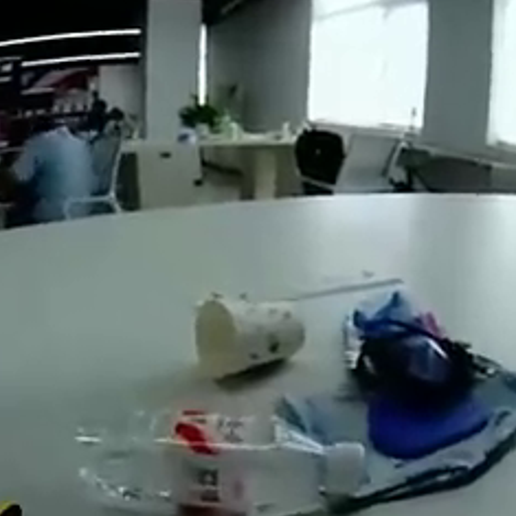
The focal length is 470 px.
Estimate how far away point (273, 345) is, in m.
0.405
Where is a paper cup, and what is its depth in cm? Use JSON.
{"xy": [242, 332], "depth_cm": 37.8}
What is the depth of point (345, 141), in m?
2.448
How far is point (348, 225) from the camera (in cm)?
94.0
